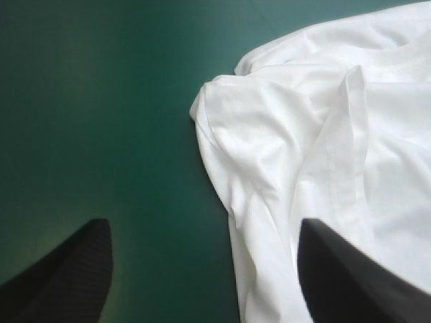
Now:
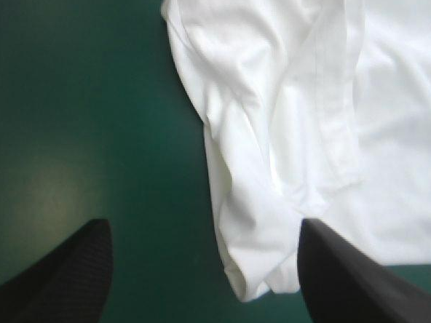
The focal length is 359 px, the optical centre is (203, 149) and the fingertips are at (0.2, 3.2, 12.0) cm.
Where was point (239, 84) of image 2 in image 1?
[260, 178]
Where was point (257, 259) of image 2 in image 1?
out of view
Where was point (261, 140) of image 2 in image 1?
[282, 232]
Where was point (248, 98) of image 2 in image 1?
[268, 192]
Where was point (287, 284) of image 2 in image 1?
out of view
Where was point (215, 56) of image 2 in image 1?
[238, 153]
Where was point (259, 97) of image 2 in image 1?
[278, 191]
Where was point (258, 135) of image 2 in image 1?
[279, 227]
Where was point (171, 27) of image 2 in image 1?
[199, 127]
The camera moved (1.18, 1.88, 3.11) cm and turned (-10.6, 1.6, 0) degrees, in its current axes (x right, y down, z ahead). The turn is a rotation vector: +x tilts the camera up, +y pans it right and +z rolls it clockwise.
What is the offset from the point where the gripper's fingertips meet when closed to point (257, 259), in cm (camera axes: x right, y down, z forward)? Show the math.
Match in image 1: out of view, so can't triangulate
Depth ≈ 25.4 cm
Right of the camera = (x - centre x) · depth / focal length = (257 - 203) · 25.4 / 359 = 3.8 cm
Down from the camera = (y - centre y) · depth / focal length = (259 - 149) · 25.4 / 359 = 7.8 cm
From the fingertips = (right, down, depth) - fingertips = (3.8, 7.8, 25.4) - (0.2, 3.2, 12.0) = (3.6, 4.6, 13.4) cm
Between the fingers? no
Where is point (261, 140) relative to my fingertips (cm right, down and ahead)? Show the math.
Match in image 1: (282, 232)
Lens distortion: small
With the camera's turn undone = (282, 232) rotated by (10.6, -1.6, 0) degrees = (270, 164)
Shift in y = 164 - 140 = 24 px
Pixels from centre = 164 - 149 = 15 px
Depth = (focal length · move down - pixels from centre · move ahead) / shift = (359 · 1.88 - 15 · 3.11) / 24 = (674.92 - 46.65) / 24 = 628.27 / 24 = 26.2 cm
Right of the camera = (x - centre x) · depth / focal length = (261 - 203) · 26.2 / 359 = 4.2 cm
Down from the camera = (y - centre y) · depth / focal length = (140 - 149) · 26.2 / 359 = -0.7 cm
From the fingertips = (right, down, depth) - fingertips = (4.2, -0.7, 26.2) - (0.2, 3.2, 12.0) = (4.0, -3.9, 14.2) cm
Between the fingers? no
